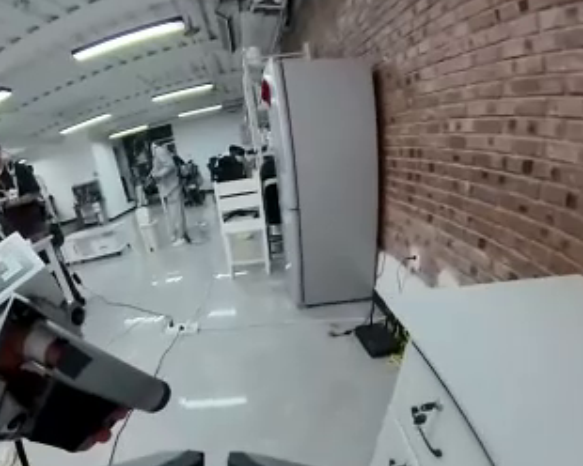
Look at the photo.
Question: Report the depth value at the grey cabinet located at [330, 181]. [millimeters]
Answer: 1774 mm

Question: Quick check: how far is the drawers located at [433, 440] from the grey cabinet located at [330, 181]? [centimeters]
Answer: 150.8 cm

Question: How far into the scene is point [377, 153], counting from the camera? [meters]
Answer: 1.788 m

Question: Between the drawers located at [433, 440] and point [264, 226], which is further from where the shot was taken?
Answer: point [264, 226]

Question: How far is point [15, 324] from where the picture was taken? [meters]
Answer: 0.129 m

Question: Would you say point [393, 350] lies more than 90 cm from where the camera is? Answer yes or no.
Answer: yes

